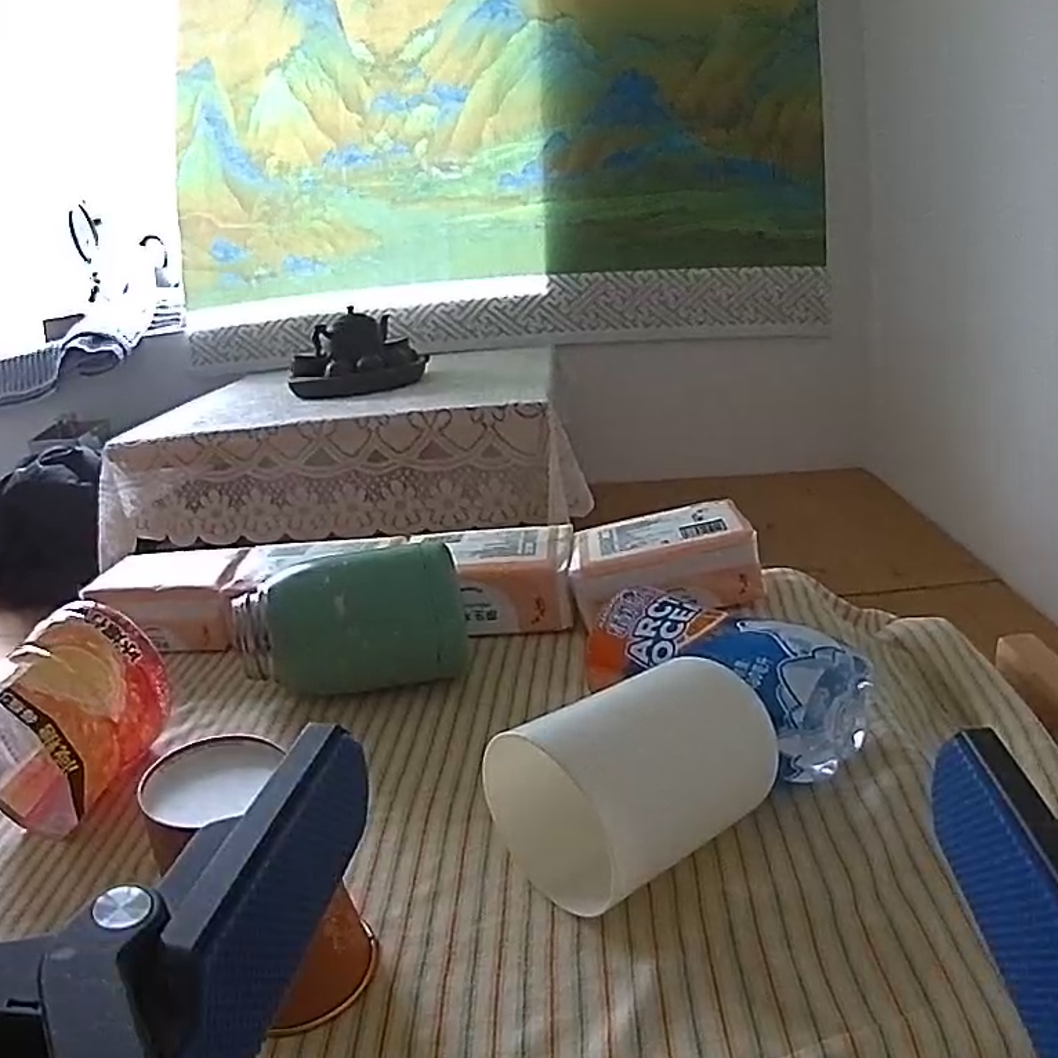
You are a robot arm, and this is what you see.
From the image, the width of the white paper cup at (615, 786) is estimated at 6.6 cm.
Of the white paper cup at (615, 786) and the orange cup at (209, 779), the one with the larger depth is the white paper cup.
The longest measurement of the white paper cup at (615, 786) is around 11.0 cm.
